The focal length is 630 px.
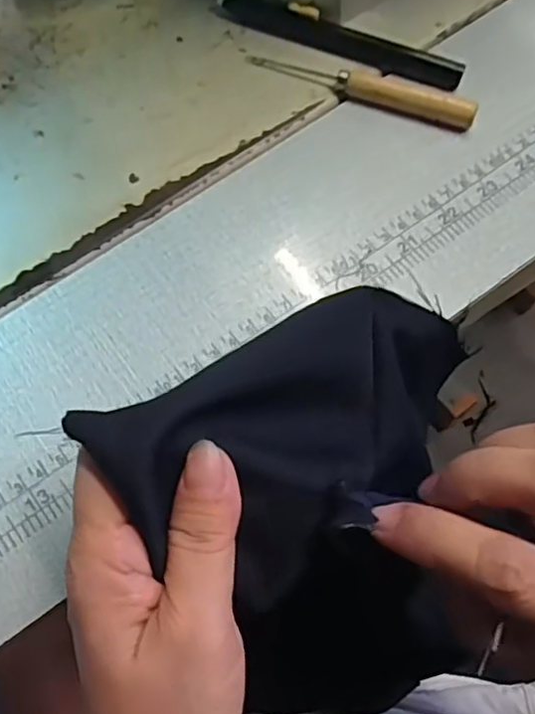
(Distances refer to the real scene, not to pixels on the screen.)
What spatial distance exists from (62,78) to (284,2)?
0.12m

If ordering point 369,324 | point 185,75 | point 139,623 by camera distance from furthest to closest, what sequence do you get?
point 185,75
point 369,324
point 139,623

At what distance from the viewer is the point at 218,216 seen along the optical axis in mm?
310

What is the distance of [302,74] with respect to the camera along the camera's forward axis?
344 millimetres

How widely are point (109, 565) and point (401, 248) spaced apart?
0.20 metres

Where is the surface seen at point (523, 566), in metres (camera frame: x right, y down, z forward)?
(0.069, 0.057, 0.166)

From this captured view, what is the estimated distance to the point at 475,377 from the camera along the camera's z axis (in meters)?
1.10

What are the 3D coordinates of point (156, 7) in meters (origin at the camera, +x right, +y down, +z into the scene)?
(-0.061, -0.191, 0.365)

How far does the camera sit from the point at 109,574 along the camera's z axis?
17.2 centimetres

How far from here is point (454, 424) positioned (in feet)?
3.46

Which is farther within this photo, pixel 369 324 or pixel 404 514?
pixel 369 324

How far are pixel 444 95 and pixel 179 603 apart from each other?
278 mm

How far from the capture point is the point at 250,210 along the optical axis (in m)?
0.31

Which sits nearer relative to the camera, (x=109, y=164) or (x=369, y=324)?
(x=369, y=324)

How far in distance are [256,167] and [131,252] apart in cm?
7.6

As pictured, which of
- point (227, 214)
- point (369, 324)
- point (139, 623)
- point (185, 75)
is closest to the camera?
point (139, 623)

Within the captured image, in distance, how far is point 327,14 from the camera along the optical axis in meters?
0.35

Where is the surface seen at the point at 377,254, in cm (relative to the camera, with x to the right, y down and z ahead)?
(5.2, -4.8, 30.2)

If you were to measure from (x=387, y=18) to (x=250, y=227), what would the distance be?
0.492 ft

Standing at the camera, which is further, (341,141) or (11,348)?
(341,141)

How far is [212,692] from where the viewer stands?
0.538ft

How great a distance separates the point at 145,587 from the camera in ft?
0.58
